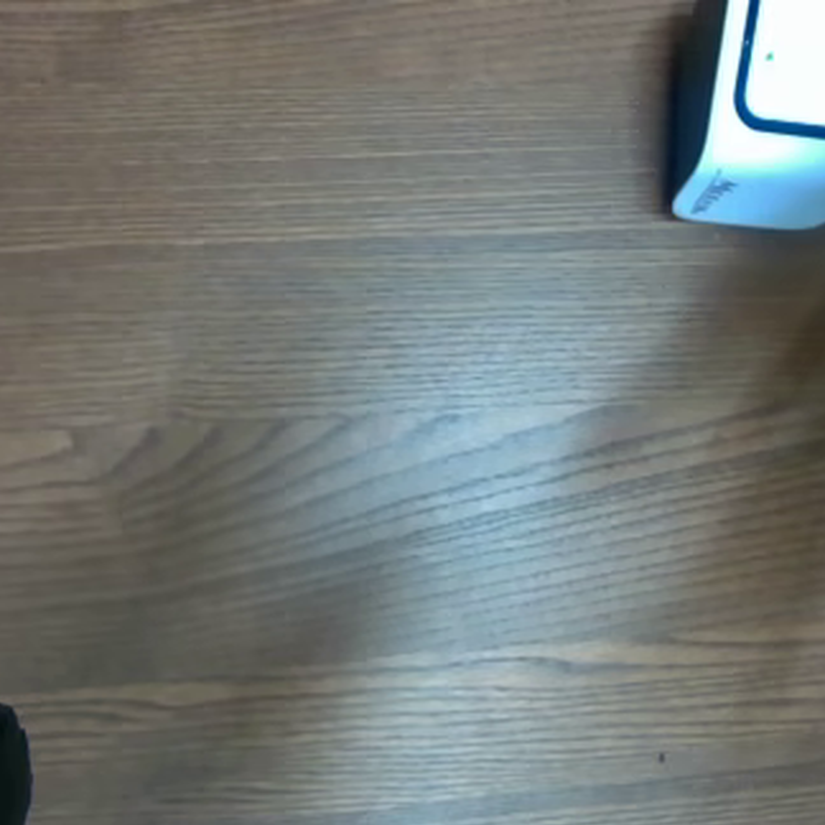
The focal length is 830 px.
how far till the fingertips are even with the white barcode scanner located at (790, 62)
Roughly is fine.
0.35 meters
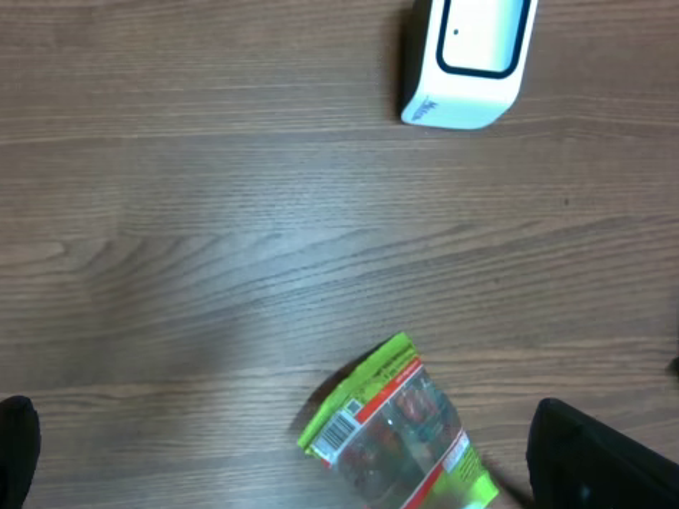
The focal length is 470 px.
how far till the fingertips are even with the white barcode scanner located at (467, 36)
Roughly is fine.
0.35 meters
